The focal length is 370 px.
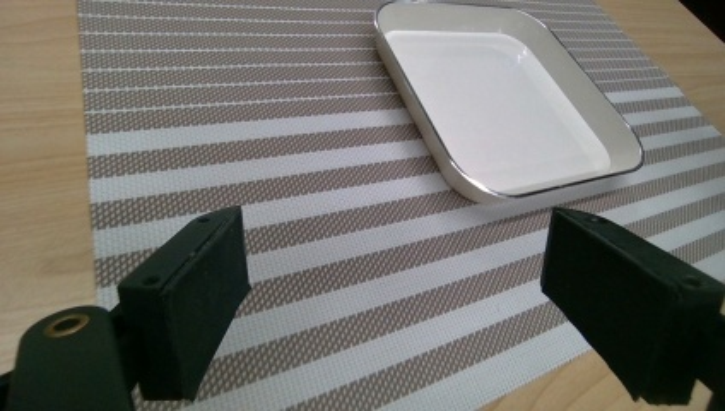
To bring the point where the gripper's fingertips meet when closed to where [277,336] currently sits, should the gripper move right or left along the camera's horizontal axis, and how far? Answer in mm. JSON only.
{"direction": "left", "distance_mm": 40}

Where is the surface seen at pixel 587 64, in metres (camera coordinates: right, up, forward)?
(0.189, 0.119, 0.310)

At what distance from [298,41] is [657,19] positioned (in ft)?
1.400

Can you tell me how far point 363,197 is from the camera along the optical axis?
0.579ft

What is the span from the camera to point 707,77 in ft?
1.202

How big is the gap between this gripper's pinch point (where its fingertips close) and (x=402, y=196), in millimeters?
72

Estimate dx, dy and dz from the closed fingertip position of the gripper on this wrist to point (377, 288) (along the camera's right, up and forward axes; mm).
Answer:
(-4, -27, 42)

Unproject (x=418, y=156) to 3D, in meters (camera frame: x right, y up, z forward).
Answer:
(0.030, 0.026, 0.200)

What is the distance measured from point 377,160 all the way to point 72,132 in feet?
0.435

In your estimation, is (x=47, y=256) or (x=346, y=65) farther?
(x=346, y=65)

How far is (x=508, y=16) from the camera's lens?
0.917ft

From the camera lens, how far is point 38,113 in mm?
151

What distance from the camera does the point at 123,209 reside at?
142 millimetres

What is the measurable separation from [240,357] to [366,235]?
7.1 centimetres

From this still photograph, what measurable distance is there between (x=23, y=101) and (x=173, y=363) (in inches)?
6.07

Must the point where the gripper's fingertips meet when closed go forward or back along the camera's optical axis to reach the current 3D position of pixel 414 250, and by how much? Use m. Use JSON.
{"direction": "forward", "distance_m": 0.056}

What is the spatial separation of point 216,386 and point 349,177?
0.103 meters

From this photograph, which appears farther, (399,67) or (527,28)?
(527,28)

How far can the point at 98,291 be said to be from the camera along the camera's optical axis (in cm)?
12.6

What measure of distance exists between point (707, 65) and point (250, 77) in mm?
464

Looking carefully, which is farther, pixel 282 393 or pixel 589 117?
pixel 589 117

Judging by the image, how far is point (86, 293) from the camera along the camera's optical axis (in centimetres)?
12.4

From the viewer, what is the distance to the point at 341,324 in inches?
5.66

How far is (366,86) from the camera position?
0.217 metres

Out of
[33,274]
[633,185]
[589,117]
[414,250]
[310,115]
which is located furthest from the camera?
[589,117]

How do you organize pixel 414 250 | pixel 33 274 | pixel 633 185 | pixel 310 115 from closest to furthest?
pixel 33 274 < pixel 414 250 < pixel 310 115 < pixel 633 185

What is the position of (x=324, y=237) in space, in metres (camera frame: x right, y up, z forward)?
(-0.017, -0.013, 0.160)
